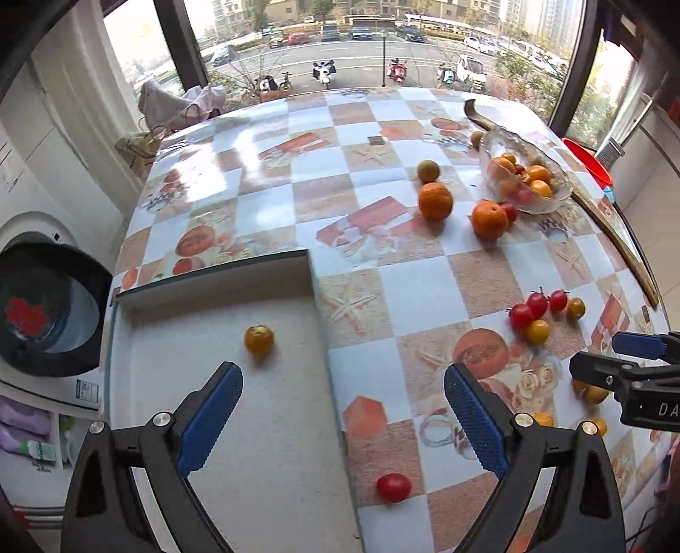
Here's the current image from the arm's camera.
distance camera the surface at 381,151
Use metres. 0.298 m
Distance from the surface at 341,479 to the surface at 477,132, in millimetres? 428 mm
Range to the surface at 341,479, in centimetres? 15.1 cm
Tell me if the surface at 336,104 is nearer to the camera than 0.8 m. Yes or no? yes
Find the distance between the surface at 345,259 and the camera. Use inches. 9.1 in
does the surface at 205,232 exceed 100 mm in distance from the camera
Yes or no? yes
